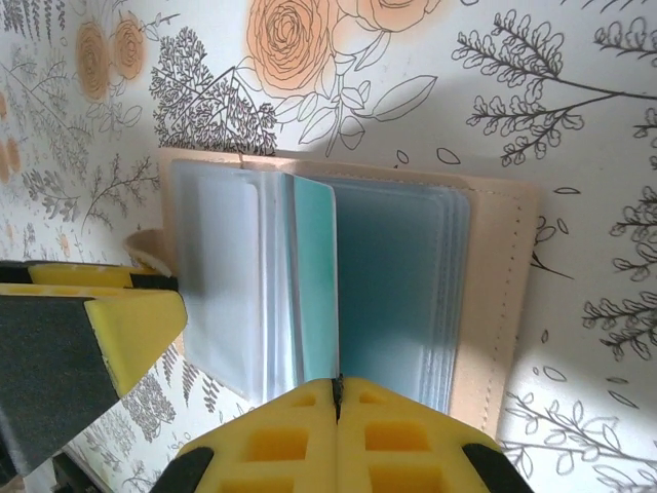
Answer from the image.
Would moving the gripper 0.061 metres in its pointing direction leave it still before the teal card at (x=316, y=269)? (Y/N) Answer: N
